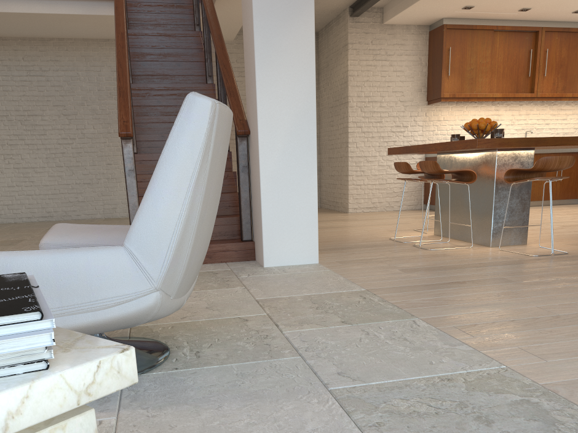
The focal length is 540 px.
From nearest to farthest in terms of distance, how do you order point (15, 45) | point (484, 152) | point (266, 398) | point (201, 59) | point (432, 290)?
point (266, 398) → point (432, 290) → point (484, 152) → point (201, 59) → point (15, 45)

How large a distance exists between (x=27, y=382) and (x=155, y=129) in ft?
17.4

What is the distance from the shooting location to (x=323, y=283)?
3.51 metres

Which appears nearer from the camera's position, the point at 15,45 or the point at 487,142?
the point at 487,142

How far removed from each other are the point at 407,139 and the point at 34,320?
8747mm

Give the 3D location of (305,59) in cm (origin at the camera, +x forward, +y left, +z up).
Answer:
(414, -12, 112)

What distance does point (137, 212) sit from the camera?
177 centimetres

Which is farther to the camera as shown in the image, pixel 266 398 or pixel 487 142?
pixel 487 142

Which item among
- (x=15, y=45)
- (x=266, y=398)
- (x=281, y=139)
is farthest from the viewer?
(x=15, y=45)

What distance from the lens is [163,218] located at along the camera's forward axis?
1.77 meters

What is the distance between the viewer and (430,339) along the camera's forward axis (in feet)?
7.47

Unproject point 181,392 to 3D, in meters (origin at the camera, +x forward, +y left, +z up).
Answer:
(1.78, 0.37, -0.61)

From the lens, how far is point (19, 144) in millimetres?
9058

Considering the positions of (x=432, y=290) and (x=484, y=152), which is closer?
(x=432, y=290)

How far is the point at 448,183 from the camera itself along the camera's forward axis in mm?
5118

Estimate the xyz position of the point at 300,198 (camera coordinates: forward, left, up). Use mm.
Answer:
(4204, -87, 135)

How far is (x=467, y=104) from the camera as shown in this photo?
9.21 meters

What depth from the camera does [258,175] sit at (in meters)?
4.17

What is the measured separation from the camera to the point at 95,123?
9.32 m

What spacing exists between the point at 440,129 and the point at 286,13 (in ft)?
18.5

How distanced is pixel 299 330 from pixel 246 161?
89.2 inches

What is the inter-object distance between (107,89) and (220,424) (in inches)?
343

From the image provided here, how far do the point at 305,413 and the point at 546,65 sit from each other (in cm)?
894
